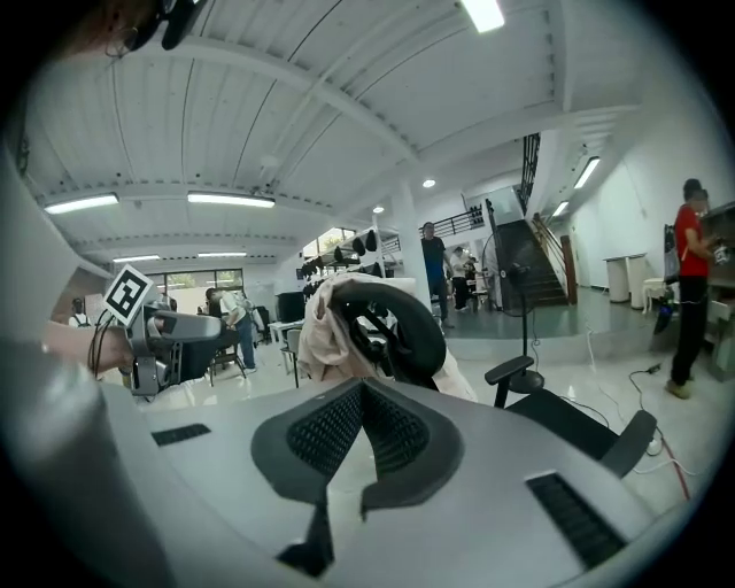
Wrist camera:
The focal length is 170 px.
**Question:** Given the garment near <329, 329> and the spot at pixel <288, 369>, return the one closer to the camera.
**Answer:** The garment near <329, 329>

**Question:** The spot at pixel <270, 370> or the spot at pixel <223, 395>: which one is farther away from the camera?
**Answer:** The spot at pixel <270, 370>

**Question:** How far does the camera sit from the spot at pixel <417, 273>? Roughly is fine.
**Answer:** 2.3m

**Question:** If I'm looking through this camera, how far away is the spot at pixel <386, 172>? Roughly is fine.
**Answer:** 2.4m

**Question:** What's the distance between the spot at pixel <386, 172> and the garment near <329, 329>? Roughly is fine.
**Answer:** 2.9m

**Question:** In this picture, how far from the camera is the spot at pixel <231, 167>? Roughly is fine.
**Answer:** 1.6m

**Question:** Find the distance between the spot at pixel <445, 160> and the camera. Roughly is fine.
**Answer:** 1.8m

